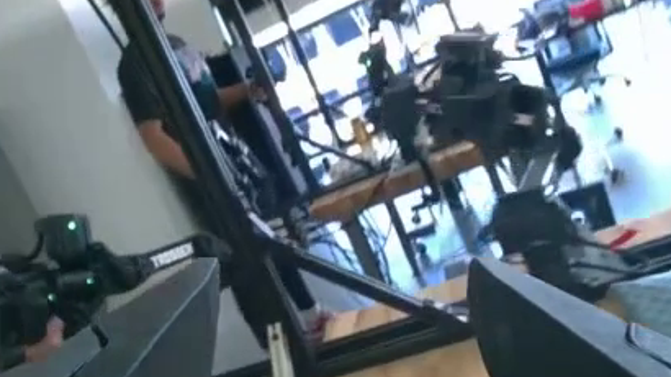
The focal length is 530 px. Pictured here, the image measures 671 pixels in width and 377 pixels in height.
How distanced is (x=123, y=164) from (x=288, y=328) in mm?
3129

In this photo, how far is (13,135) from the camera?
3.62 meters

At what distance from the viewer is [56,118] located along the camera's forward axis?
3550mm

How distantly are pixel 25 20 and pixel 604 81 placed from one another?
416.1 cm

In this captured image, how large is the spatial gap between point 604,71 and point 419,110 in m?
4.10

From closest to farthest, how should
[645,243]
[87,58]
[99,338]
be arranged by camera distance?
[99,338] < [645,243] < [87,58]

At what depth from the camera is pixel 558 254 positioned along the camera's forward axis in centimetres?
66.9

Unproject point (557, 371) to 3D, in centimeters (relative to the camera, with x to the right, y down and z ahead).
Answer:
(3.2, 2.6, 7.8)

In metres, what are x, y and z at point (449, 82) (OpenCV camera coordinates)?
(0.117, -0.109, 0.560)

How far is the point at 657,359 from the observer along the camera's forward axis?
0.07 metres

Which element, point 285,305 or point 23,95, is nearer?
point 285,305

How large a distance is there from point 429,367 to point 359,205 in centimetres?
108.1

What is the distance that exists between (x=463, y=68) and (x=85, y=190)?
357.1 centimetres

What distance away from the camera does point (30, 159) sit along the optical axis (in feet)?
11.91

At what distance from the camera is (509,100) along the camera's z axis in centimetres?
52.7

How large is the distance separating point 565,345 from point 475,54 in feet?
1.69

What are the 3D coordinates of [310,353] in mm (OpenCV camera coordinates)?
(-38, 238, 765)

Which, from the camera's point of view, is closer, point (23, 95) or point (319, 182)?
point (319, 182)

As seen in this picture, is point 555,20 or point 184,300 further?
point 555,20

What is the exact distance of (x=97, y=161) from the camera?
11.681ft

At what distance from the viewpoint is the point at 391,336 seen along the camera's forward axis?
30.32 inches

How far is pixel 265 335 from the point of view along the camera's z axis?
761mm

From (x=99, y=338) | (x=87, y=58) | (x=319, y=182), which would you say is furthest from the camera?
(x=87, y=58)
